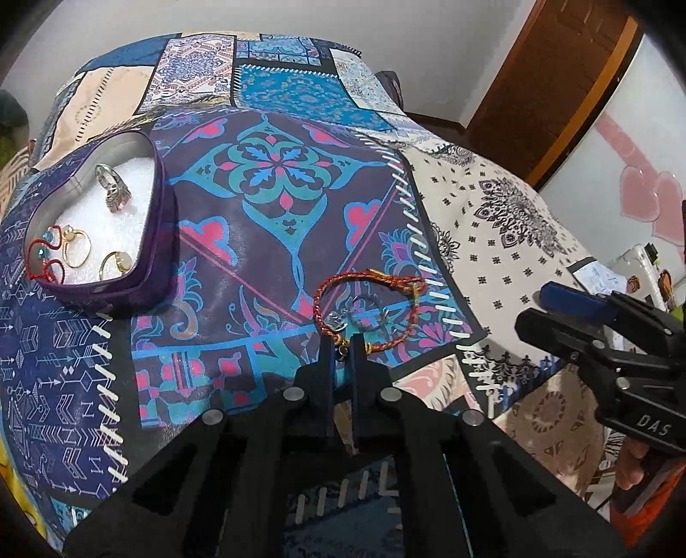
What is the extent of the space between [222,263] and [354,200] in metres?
0.09

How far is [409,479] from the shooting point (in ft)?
0.15

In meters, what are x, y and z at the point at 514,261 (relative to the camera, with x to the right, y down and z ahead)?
(0.130, -0.012, 0.171)

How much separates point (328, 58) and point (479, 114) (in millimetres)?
1706

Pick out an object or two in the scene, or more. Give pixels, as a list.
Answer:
- small clear charm (335, 321)
- red-orange braided bracelet (319, 303)
- purple heart-shaped jewelry box (107, 223)

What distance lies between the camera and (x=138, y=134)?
98 millimetres

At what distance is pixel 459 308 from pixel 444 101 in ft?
6.67

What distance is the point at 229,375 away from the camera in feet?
0.34

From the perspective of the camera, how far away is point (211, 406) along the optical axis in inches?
3.61

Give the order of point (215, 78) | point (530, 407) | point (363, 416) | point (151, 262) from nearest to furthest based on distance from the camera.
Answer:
1. point (363, 416)
2. point (151, 262)
3. point (530, 407)
4. point (215, 78)

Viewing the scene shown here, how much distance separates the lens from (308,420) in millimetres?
70

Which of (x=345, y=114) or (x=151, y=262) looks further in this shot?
(x=345, y=114)

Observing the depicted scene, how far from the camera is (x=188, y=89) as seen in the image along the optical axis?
1.004ft

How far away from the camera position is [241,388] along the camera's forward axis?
0.335 ft

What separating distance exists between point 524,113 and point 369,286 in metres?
1.93

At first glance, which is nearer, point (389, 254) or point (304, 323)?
point (304, 323)

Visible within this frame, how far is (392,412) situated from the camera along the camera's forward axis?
0.07 m

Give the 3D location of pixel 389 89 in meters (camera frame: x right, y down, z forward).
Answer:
(0.246, -1.015, 1.152)
